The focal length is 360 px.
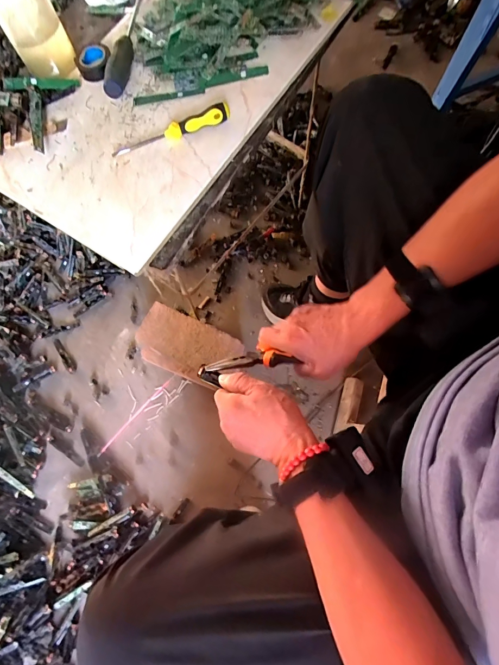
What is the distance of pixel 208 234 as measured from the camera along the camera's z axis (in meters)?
0.911

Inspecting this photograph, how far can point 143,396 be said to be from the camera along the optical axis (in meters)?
0.801

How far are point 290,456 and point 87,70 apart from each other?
0.570 m

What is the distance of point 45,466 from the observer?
0.742m

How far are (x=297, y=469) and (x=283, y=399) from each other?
71 millimetres

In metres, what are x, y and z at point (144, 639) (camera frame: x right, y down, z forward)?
(-0.081, 0.234, 0.257)

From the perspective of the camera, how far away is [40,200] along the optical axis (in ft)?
1.455

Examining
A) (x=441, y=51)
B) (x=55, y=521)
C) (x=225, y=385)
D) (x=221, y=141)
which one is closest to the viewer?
(x=225, y=385)

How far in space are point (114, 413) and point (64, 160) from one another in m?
0.520

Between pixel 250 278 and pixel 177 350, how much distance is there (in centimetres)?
27.1

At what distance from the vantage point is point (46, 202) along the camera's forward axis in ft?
1.448

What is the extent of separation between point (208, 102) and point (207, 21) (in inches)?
4.31

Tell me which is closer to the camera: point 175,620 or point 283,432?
point 175,620

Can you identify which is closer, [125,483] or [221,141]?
[221,141]

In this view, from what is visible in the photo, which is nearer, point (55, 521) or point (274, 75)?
point (274, 75)

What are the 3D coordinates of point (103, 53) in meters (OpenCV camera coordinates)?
(-0.205, -0.386, 0.496)

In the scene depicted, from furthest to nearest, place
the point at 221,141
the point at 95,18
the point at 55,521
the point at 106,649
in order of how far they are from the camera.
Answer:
the point at 55,521, the point at 95,18, the point at 221,141, the point at 106,649

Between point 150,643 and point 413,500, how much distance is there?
9.47 inches

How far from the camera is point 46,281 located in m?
0.869

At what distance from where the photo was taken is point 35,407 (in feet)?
2.552

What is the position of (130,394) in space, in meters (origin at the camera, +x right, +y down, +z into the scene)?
(-0.277, 0.145, 0.798)

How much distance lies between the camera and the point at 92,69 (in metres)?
0.491

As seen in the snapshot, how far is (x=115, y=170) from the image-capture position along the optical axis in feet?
1.493
